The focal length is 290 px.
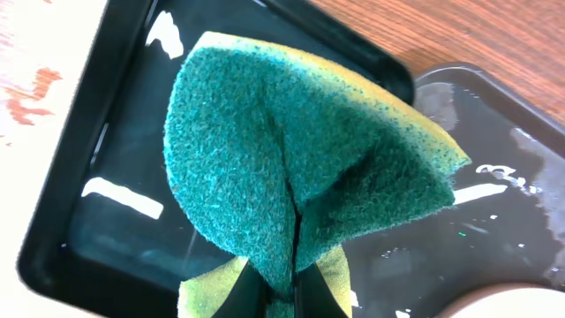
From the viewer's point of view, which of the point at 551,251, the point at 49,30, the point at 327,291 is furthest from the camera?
the point at 551,251

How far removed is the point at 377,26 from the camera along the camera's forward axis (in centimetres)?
20.4

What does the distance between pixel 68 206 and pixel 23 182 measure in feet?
0.128

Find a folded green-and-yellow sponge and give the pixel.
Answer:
(291, 141)

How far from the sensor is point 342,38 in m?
0.183

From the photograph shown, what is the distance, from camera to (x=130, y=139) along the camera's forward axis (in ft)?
0.715

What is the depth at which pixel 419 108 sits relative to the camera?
221 millimetres

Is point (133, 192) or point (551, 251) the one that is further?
point (551, 251)

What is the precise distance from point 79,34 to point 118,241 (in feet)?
0.537

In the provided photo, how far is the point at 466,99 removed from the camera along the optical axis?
0.221 meters

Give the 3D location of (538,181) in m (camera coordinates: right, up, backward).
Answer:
(0.221, -0.019, -0.246)

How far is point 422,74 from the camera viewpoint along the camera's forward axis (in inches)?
8.20

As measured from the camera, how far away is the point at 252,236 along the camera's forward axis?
75mm

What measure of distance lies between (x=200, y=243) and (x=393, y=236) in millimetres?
171

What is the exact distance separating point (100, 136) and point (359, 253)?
0.237 metres

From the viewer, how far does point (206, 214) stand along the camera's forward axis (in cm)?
7.7

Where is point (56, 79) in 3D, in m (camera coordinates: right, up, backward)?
(-0.162, 0.057, -0.203)
